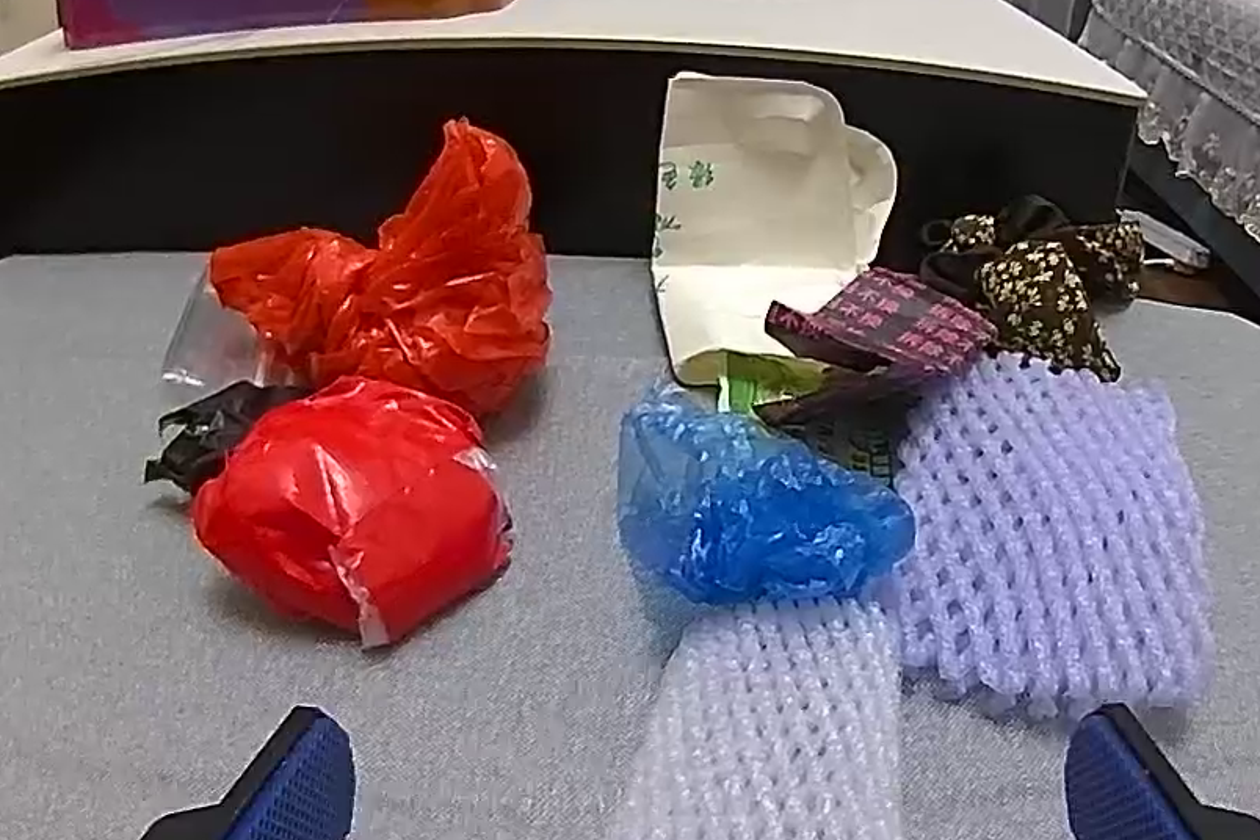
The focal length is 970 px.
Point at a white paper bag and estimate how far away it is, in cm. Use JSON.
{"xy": [757, 229], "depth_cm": 38.5}
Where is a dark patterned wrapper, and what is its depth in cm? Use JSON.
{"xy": [875, 333], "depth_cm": 30.8}
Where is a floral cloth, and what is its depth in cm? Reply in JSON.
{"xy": [1044, 267], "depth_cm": 33.2}
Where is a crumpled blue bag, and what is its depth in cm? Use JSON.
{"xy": [749, 510], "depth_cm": 22.4}
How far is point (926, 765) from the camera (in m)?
0.218
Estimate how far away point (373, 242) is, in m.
0.412
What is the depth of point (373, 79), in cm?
36.9
